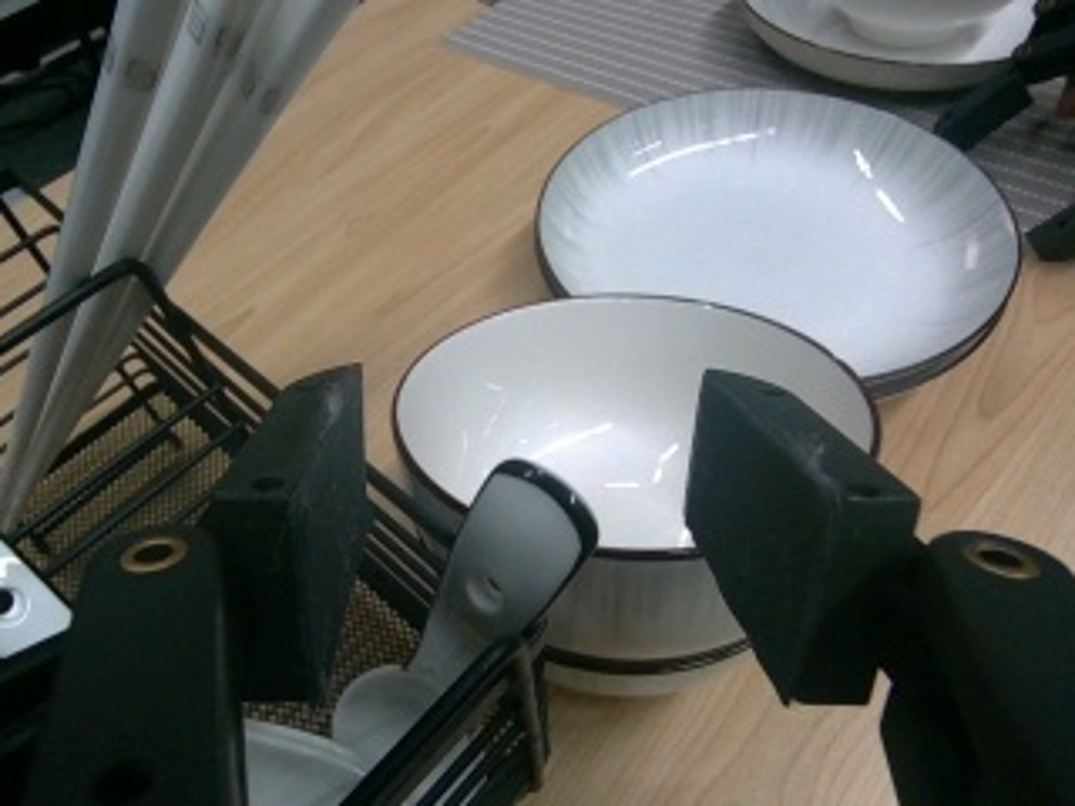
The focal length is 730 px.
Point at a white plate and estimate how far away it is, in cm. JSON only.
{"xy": [774, 203], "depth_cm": 33.3}
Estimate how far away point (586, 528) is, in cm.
9.5
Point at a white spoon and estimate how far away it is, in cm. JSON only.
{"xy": [525, 542], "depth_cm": 10.0}
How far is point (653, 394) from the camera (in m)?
0.226
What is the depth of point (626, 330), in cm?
22.6
